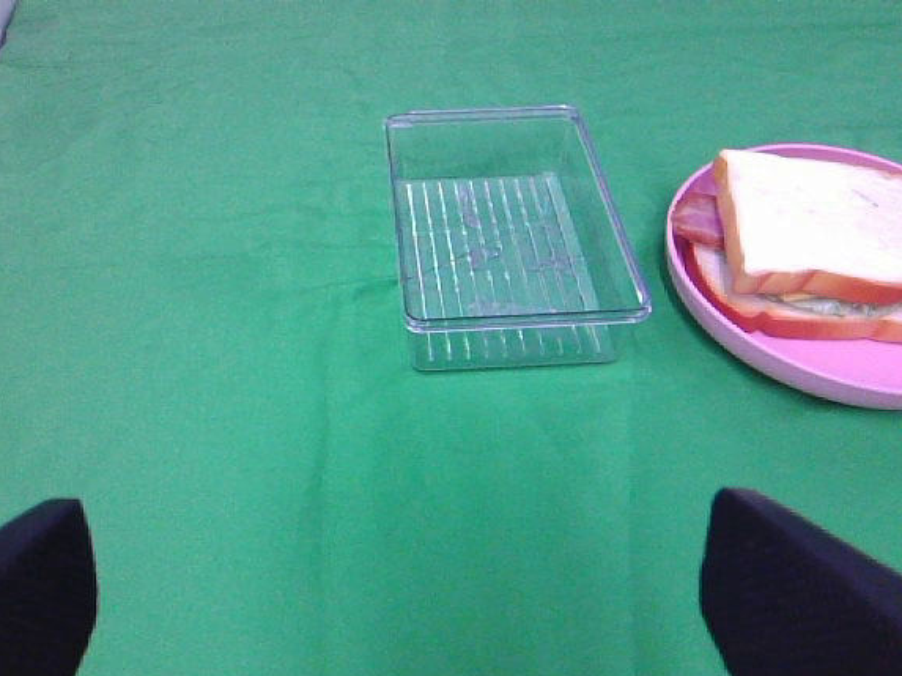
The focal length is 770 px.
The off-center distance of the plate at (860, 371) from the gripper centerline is 27 cm to the right.
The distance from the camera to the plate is 44 cm.
